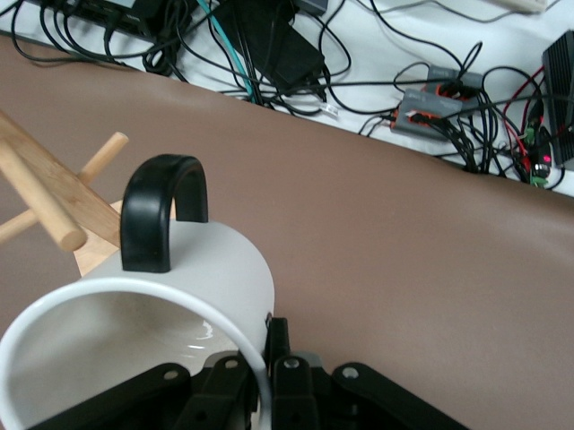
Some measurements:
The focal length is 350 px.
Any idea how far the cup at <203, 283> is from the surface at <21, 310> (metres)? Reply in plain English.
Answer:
Straight-line distance, the cup at <203, 283> to the surface at <21, 310>: 0.434 meters.
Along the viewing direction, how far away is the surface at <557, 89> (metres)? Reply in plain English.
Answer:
Measured from the camera, the surface at <557, 89> is 0.592 meters away.
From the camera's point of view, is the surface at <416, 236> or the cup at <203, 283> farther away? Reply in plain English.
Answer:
Between the cup at <203, 283> and the surface at <416, 236>, the more distant from the lens is the surface at <416, 236>.
